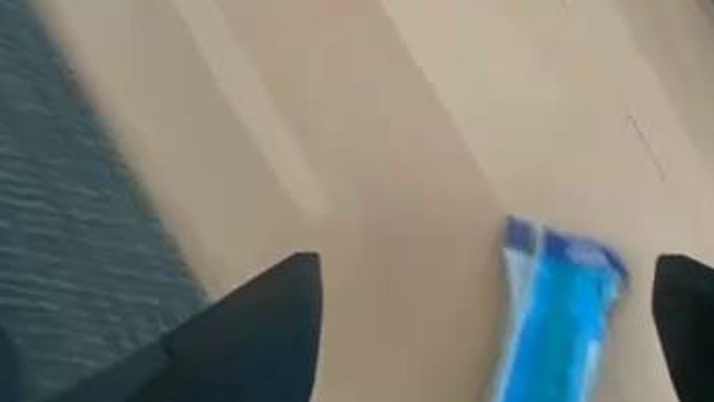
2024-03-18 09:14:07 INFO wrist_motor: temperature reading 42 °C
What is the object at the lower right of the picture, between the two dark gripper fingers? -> A blue wrapped packet
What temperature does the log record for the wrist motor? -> 42 °C
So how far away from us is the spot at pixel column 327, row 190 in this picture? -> 0.219 metres.
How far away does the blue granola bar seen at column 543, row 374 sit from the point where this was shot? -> 0.195 metres.
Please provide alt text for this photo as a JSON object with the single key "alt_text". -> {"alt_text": "A blurry view from a gripper camera showing dark gripper fingers above a light wooden surface, with a blue item near them and a dark grey textured area on the left."}
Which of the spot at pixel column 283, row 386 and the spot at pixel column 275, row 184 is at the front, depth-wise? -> The spot at pixel column 283, row 386.
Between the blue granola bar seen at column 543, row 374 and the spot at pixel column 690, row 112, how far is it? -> 0.100 metres.
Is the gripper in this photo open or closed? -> The gripper is open.
